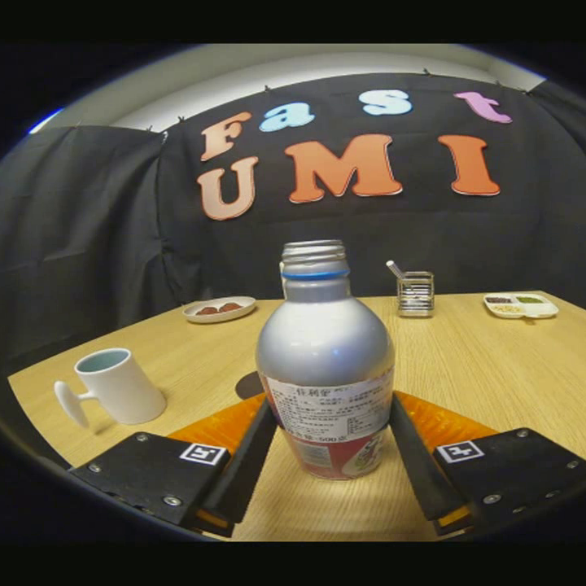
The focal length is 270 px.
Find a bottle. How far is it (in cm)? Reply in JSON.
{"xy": [324, 358], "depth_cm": 10.1}
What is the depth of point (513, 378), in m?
0.252
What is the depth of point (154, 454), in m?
0.065
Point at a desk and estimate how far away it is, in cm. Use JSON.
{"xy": [529, 374], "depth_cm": 24.8}
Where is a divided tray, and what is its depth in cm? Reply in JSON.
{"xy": [521, 306], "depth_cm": 48.6}
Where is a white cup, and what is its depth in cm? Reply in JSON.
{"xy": [120, 384], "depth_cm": 20.7}
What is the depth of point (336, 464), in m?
0.126
